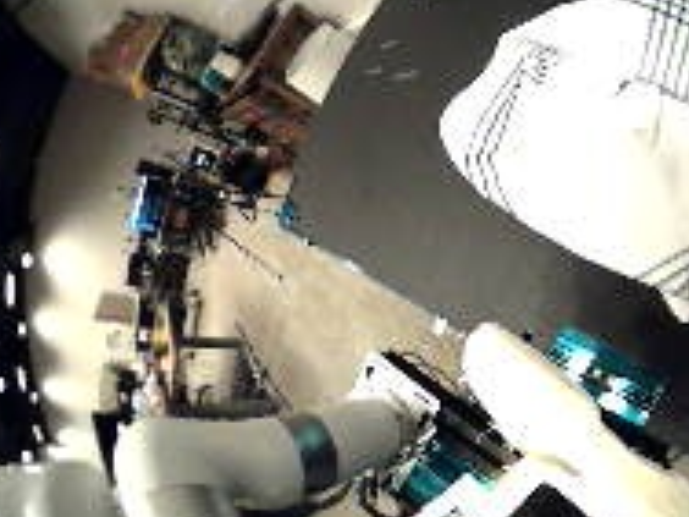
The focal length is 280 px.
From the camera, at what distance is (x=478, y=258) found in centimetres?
23.6

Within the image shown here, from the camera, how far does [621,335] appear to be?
0.428ft

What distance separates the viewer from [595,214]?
0.489 ft

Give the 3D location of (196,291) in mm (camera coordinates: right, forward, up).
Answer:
(-2333, 4184, -487)

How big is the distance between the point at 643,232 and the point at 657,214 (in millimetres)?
18

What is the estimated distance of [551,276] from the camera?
0.595 feet

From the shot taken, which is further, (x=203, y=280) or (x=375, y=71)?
(x=203, y=280)

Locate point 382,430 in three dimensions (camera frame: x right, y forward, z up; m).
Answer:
(0.037, 0.286, -0.199)

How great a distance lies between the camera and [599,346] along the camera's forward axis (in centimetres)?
14.4

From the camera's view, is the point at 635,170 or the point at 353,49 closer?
the point at 635,170

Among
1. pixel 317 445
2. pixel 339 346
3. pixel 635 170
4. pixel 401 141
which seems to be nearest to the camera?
pixel 635 170

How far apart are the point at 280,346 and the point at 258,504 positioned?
6.127 feet

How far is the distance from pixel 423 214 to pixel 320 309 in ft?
4.736

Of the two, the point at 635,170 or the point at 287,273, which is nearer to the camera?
the point at 635,170

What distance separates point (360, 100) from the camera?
17.65 inches

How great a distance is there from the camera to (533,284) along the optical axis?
192mm

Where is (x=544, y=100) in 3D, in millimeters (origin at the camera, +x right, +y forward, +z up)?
(170, 187, 147)

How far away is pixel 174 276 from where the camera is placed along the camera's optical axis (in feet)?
16.250

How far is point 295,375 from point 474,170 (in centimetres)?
182.4

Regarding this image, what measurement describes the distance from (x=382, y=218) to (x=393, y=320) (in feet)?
3.175

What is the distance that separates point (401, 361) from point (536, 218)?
26.6cm

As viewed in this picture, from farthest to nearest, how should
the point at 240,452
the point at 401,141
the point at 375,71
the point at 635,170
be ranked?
the point at 375,71 → the point at 401,141 → the point at 240,452 → the point at 635,170

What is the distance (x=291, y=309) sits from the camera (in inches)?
76.07
